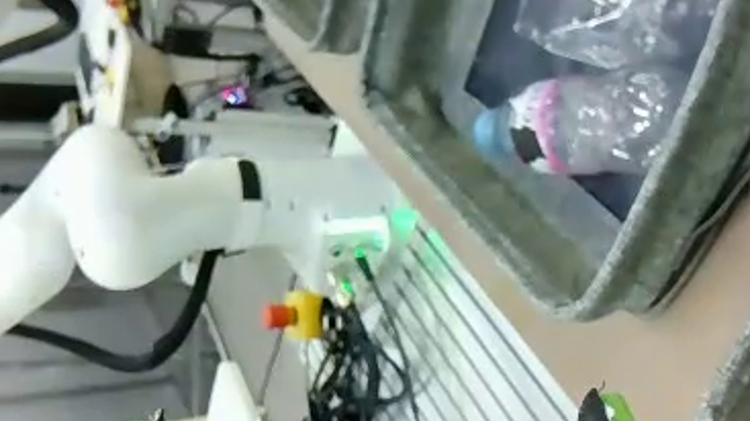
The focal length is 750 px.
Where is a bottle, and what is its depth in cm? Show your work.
Location: (585, 121)
Edges: (576, 73), (587, 175)
Apparent size = sqrt((587 - 576)**2 + (175 - 73)**2) = 103 px
Actual size ~ 5.7 cm
Depth = focal length * actual size / apparent size = 750 * 5.7 / 103 = 41.5 cm
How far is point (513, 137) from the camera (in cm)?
44.0
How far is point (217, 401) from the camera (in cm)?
119.7
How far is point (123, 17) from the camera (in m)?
2.307
